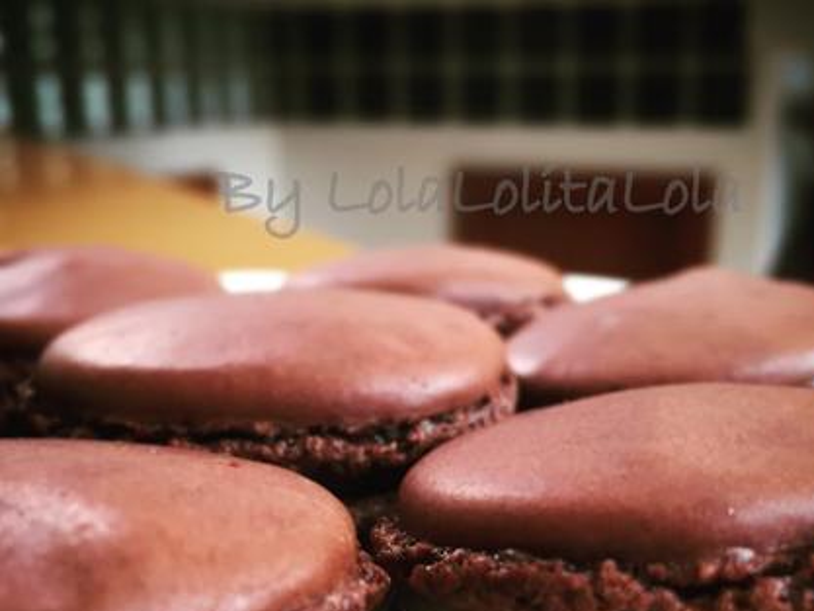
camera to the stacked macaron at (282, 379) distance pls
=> ~16.5cm.
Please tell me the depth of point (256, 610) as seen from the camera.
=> ~13.2cm.
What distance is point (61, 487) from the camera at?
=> ~13.9cm.
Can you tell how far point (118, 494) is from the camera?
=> ~13.8cm.
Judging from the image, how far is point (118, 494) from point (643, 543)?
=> ~4.1cm.
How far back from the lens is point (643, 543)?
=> ~13.8cm.
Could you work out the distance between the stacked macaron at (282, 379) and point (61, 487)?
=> ~3.2cm.
